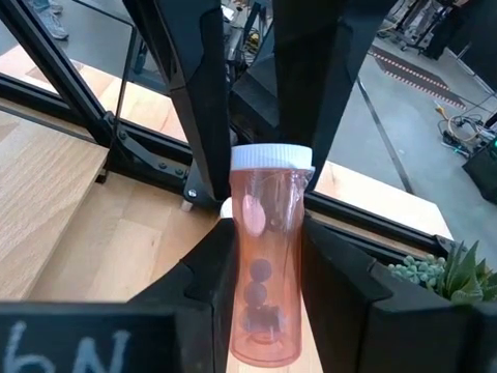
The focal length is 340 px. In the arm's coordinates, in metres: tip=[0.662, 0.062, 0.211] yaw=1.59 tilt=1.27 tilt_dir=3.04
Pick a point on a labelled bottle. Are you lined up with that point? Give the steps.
Labelled bottle: at (271, 166)
Where the gripper would land, going straight down: (266, 241)
Error right in the image ≈ -0.011 m
Error up in the image ≈ -0.001 m
Image right, in the arm's axes = (cos(yaw), sin(yaw)) = (cos(1.59), sin(1.59)) = (-0.019, 1.000)
Image up, in the arm's axes = (-sin(yaw), cos(yaw)) = (-1.000, -0.019)
Move = error right × image right + error up × image up = -0.011 × (-0.019, 1.000) + (-0.001) × (-1.000, -0.019) = (0.001, -0.011) m
New position = tip + move = (0.662, 0.062) + (0.001, -0.011) = (0.663, 0.051) m
Length of the move = √(0.001² + (-0.011)²) = 0.011 m
Lined up (within 0.02 m)? 0.011 < 0.02, so yes
